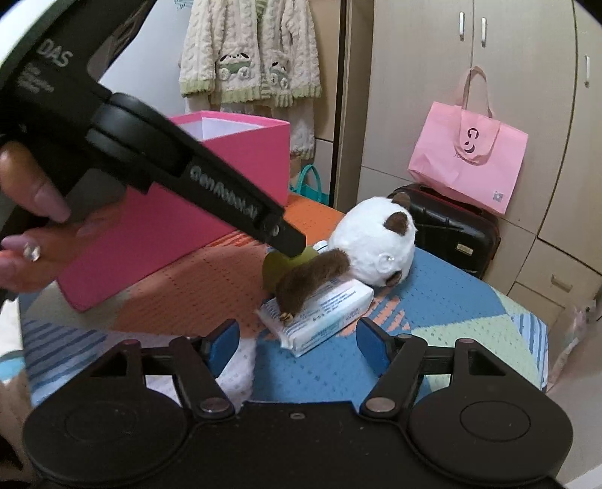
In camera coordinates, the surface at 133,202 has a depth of 20.1 centimeters.
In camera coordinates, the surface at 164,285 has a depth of 23.9 centimeters.
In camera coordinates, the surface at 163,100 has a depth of 122.5 centimeters.
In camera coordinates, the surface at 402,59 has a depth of 70.4 centimeters.
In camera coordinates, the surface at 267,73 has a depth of 88.3 centimeters.
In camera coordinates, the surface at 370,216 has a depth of 20.8 centimeters.
